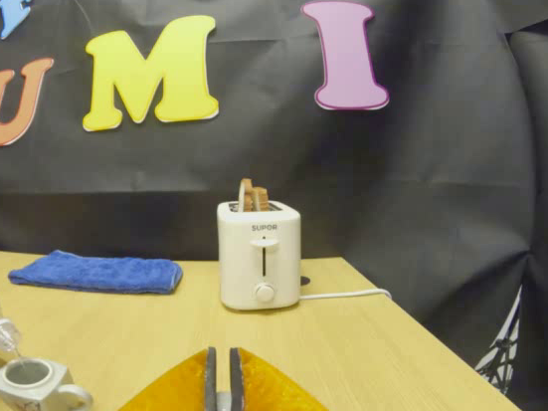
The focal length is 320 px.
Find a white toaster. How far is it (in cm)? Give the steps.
Position in the image: (259, 235)
Edges: (219, 256), (299, 254)
Size in pixels = sqrt((299 - 219)^2 + (256 - 254)^2) = 80 px
Actual size: about 12.1 cm
Distance = focal length * actual size / size in pixels = 320 * 12.1 / 80 = 48.4 cm
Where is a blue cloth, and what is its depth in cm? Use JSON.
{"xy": [73, 272], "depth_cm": 57.3}
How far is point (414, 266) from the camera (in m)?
0.629
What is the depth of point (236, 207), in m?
0.602
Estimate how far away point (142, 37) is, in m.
0.680
